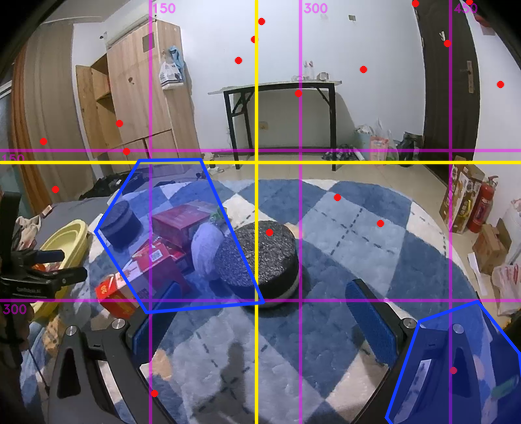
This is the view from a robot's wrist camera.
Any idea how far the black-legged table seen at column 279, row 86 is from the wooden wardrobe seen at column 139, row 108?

1.47 metres

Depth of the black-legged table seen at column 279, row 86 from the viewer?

1.27 metres

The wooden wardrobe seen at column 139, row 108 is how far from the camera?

1.62 metres

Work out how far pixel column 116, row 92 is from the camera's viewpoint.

1.51 metres

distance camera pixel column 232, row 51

1.51 metres

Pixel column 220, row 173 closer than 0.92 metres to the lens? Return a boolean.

false

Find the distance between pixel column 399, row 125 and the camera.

1.51 metres

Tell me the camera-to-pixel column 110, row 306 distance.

0.14 metres

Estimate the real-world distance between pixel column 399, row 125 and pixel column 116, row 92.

3.03 metres

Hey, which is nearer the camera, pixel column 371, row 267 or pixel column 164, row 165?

pixel column 371, row 267

